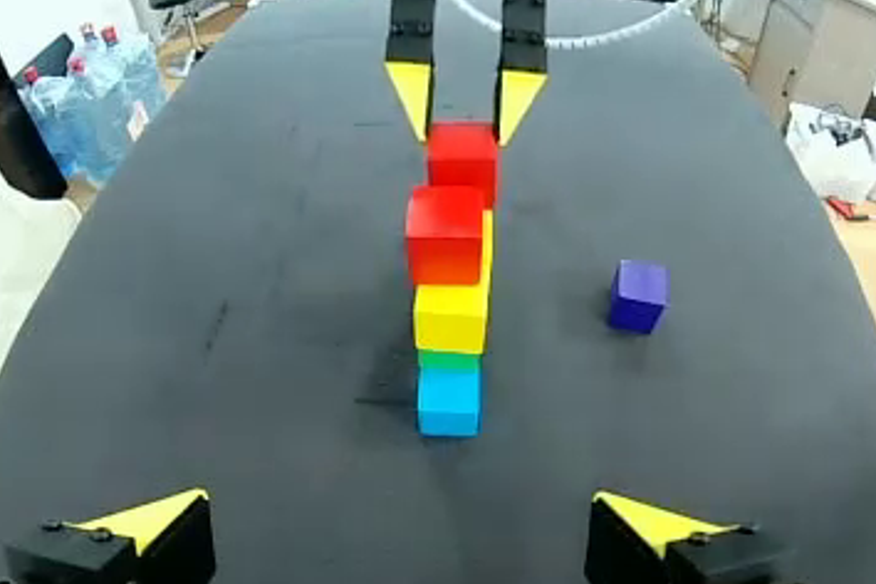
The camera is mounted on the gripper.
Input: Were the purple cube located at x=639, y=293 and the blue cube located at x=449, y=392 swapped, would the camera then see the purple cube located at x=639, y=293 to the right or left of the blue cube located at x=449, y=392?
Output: Left.
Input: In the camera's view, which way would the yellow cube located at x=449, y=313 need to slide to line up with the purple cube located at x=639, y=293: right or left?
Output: Right.
